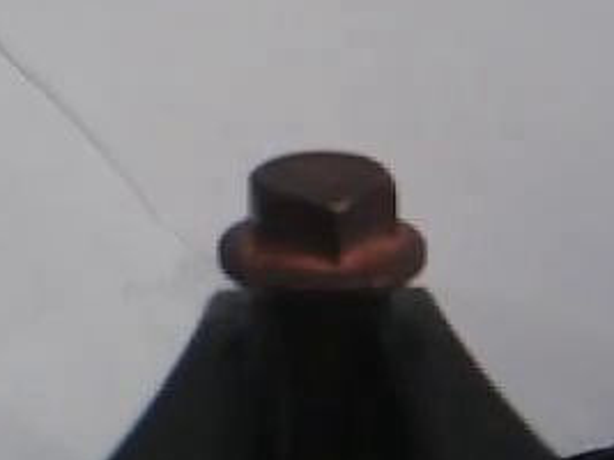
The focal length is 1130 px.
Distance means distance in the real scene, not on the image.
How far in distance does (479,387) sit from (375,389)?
0.01 meters

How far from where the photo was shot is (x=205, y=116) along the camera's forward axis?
28.73 inches

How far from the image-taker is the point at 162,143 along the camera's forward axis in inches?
29.37

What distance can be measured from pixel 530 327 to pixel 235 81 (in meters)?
0.24

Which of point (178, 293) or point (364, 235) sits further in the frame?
point (178, 293)

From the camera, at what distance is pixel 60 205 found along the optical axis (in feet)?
2.34

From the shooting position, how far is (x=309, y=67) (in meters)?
0.70

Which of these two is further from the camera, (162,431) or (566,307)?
(566,307)

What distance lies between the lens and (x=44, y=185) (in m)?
0.71

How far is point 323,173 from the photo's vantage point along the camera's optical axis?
0.11m

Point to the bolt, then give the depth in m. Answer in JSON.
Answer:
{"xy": [323, 231], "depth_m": 0.106}

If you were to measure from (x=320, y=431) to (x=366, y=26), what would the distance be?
58.3 centimetres

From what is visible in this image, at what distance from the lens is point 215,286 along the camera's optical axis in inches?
30.97

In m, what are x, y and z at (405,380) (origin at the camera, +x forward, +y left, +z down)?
(0.097, -0.008, 0.012)

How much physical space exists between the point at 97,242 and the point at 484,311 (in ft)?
0.81

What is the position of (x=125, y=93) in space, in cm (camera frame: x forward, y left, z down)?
(73.9, 11.9, -8.9)

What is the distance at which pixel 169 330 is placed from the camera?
71.9cm

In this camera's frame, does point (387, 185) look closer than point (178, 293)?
Yes
